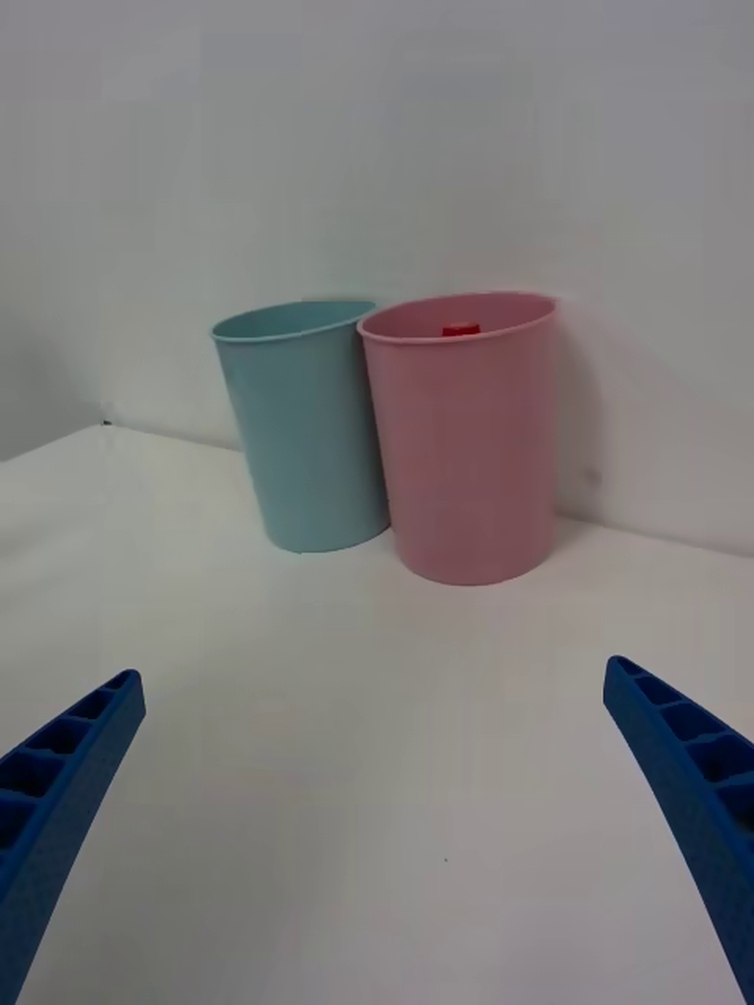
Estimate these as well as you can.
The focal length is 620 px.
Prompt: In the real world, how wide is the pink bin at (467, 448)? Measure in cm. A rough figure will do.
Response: About 15 cm

